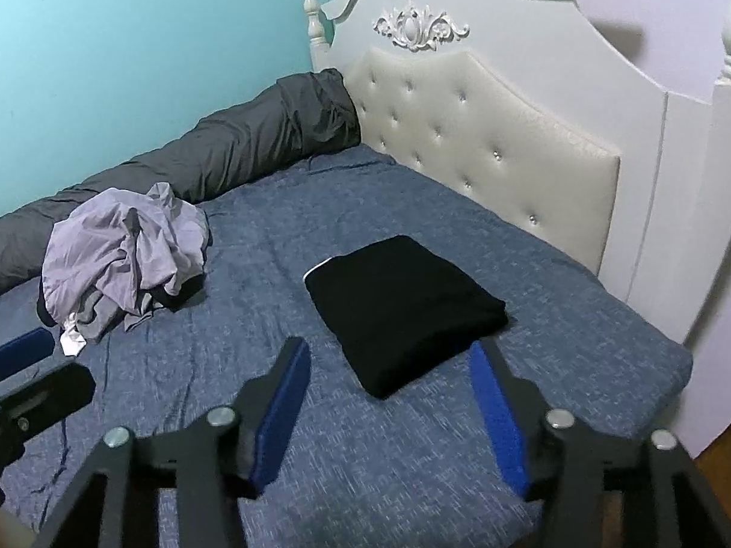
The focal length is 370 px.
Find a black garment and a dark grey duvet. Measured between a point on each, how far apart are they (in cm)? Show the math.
Black garment: pixel (399, 307), depth: about 50.6 cm
Dark grey duvet: pixel (389, 497), depth: about 32.6 cm
Difference across the image: about 18.2 cm
Depth difference = 50.6 - 32.6 = 18.0 cm
Straight-line distance = sqrt(difference across the image^2 + depth difference^2) = sqrt(18.2^2 + 18.0^2) = 25.6 cm
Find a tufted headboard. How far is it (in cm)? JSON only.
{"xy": [469, 58], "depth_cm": 60.8}
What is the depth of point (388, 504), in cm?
32.0
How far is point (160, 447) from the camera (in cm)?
6.8
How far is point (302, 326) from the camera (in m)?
0.594
